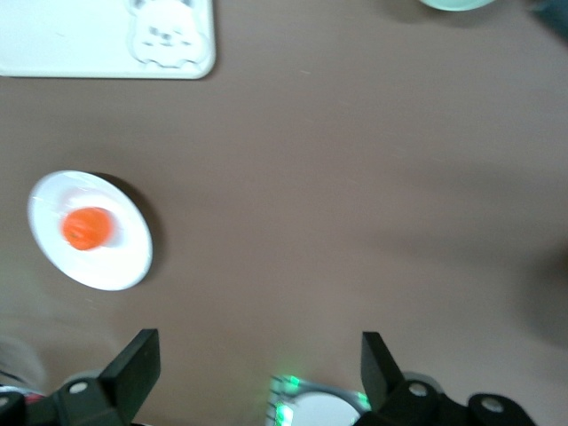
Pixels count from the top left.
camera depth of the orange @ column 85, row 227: 55 cm.
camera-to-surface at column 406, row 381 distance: 11 cm.
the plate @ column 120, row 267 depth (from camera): 63 cm.
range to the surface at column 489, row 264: 51 cm.
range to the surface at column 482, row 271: 52 cm.
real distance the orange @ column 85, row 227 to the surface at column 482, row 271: 63 cm.
